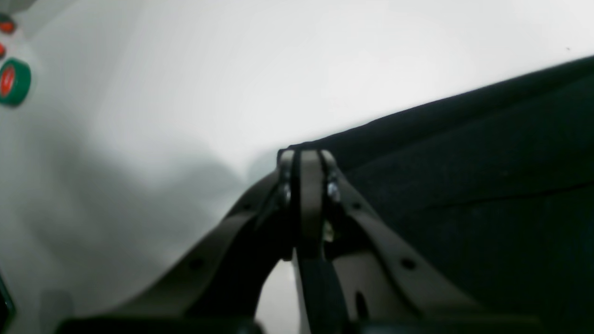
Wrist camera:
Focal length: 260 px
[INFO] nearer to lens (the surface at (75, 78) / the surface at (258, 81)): The surface at (258, 81).
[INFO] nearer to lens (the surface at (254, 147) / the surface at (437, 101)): The surface at (437, 101).
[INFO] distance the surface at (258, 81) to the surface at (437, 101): 14.8 cm.
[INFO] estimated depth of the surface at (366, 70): 20.8 cm.
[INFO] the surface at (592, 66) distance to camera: 16.6 cm.
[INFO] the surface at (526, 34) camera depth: 17.8 cm.
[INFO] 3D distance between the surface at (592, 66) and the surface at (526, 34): 4.8 cm.
